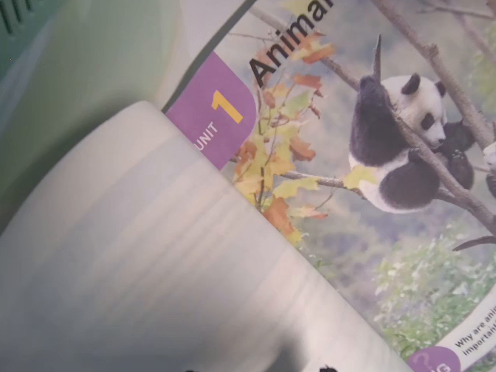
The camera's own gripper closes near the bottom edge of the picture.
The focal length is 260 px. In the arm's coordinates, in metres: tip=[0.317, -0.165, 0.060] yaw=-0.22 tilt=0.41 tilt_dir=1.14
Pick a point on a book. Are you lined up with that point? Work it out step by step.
Book: at (395, 108)
Where the gripper would land: (260, 338)
Error right in the image ≈ 0.068 m
Error up in the image ≈ 0.096 m
Image right, in the arm's axes = (cos(yaw), sin(yaw)) = (cos(-0.22), sin(-0.22)) = (0.976, -0.218)
Image up, in the arm's axes = (-sin(yaw), cos(yaw)) = (0.218, 0.976)
Move = error right × image right + error up × image up = 0.068 × (0.976, -0.218) + 0.096 × (0.218, 0.976) = (0.087, 0.079) m
New position = tip + move = (0.317, -0.165) + (0.087, 0.079) = (0.404, -0.086) m
Distance to move = √(0.087² + 0.079²) = 0.118 m
Lined up (within 0.02 m)? 0.118 ≥ 0.02, so no
